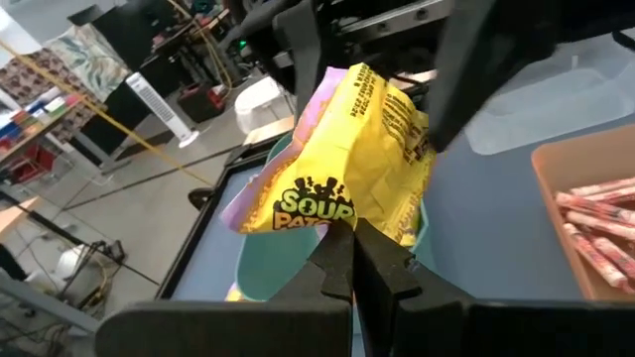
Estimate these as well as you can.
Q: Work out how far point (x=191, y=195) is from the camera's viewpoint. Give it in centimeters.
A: 71.2 centimeters.
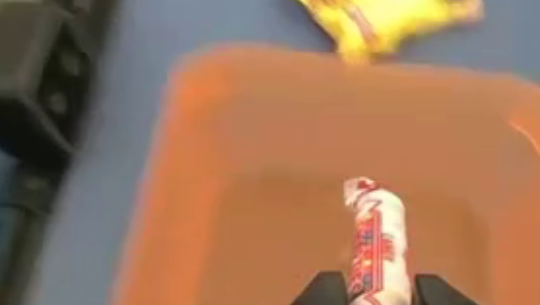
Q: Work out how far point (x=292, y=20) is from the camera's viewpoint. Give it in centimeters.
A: 29.8 centimeters.
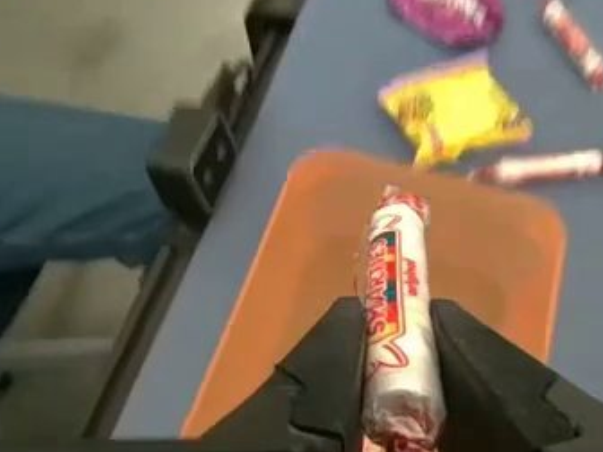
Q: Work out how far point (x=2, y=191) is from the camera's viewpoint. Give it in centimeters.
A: 57.7 centimeters.
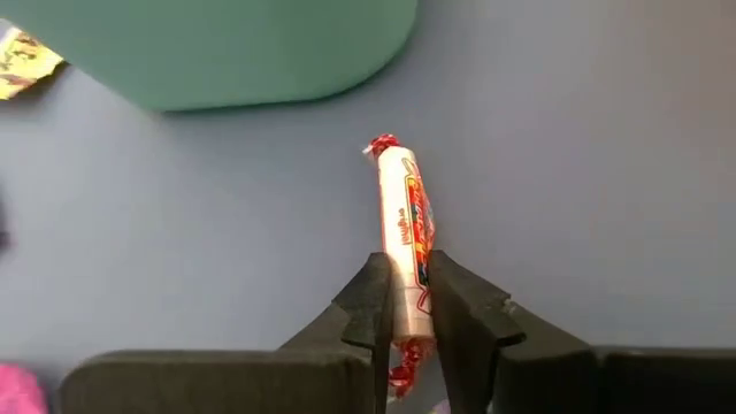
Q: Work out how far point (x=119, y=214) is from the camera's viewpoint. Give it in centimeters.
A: 15.9 centimeters.
